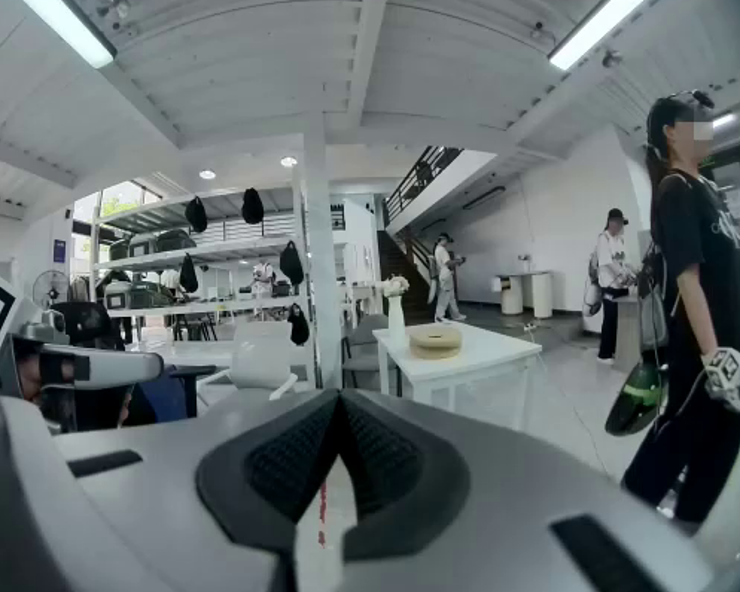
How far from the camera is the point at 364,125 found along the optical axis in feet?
6.545

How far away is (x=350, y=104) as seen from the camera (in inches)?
66.46

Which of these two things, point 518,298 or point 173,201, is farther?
point 518,298

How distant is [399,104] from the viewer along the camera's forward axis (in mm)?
1883

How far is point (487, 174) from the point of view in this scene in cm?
359.3

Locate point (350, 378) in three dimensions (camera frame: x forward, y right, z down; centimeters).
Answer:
(213.2, -17.8, 81.2)

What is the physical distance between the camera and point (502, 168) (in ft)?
10.932

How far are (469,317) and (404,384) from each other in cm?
250.1

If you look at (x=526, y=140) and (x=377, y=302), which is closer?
(x=526, y=140)

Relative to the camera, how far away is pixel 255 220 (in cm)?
137.7

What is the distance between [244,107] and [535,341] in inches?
162.96

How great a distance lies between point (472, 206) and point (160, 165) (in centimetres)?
559.8

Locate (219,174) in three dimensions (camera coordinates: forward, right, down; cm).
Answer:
(381.3, -322.4, -264.6)

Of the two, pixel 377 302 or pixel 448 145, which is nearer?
pixel 448 145

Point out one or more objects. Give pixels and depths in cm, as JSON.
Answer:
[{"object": "box", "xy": [434, 338], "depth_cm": 92.2}]

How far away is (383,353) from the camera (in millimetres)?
1516

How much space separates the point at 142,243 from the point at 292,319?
5.175 feet

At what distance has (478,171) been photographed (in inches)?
122.66
